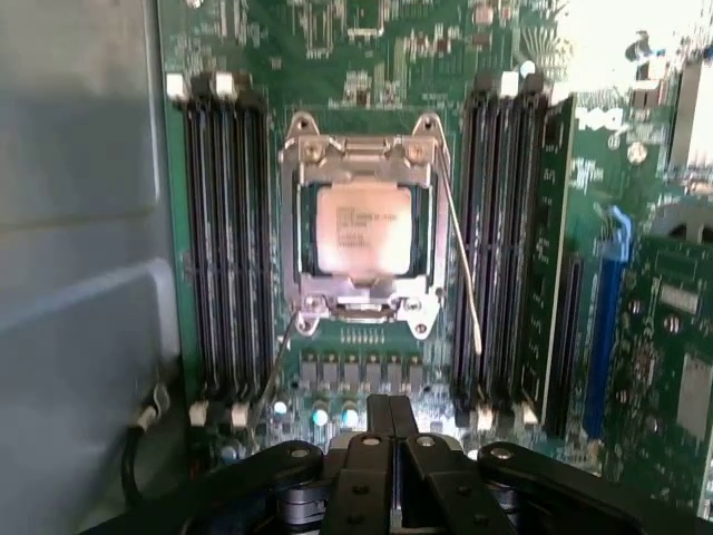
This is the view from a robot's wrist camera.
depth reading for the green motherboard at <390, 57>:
0.19 meters
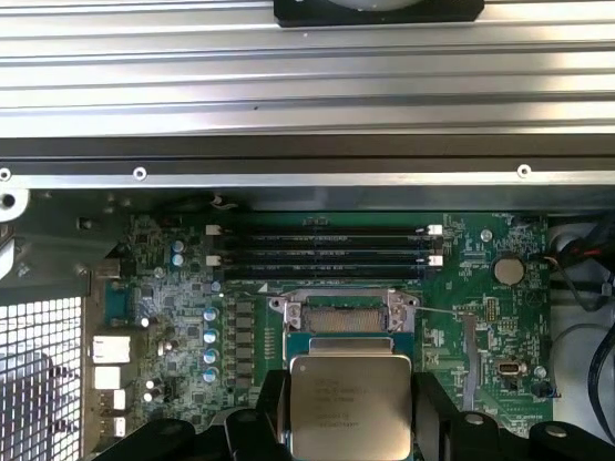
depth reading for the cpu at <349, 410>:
0.13 meters
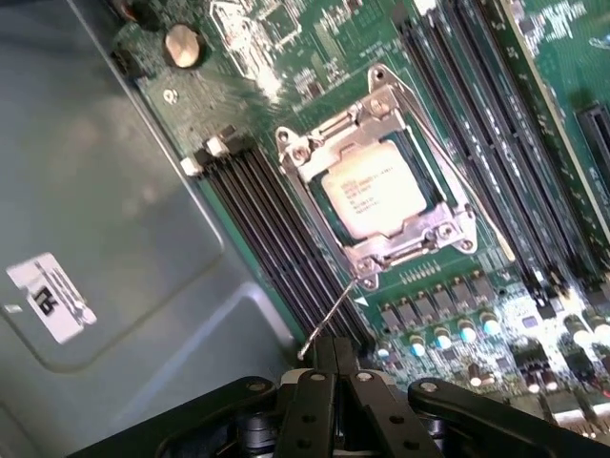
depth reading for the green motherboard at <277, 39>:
0.18 meters
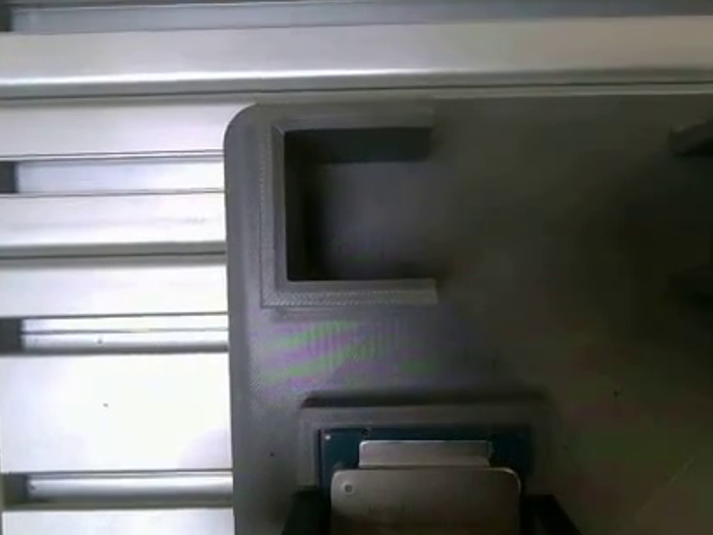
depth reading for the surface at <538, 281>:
0.16 meters
